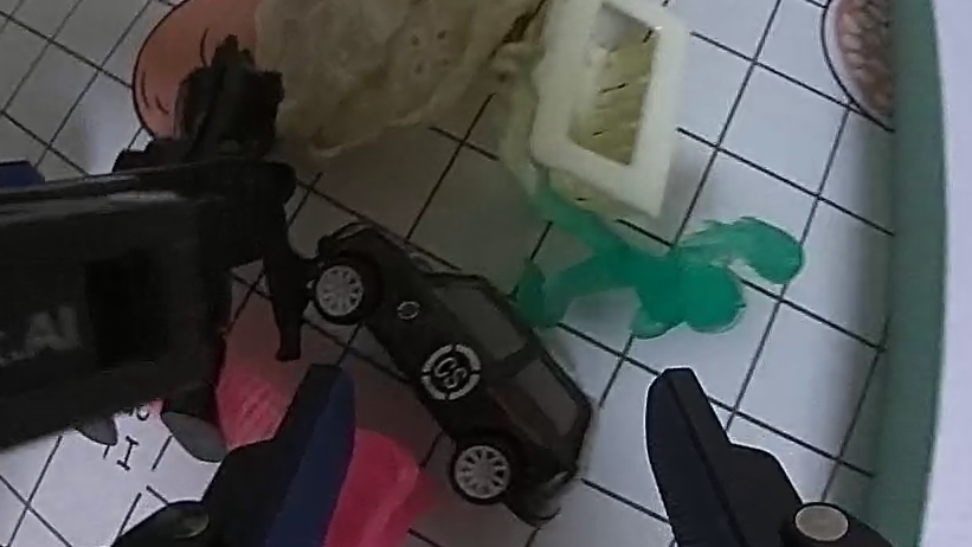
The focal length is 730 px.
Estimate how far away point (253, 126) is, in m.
0.163
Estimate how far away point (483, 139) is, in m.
0.185
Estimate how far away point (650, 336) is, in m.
0.150
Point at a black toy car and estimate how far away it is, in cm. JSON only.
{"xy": [483, 373], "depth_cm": 13.1}
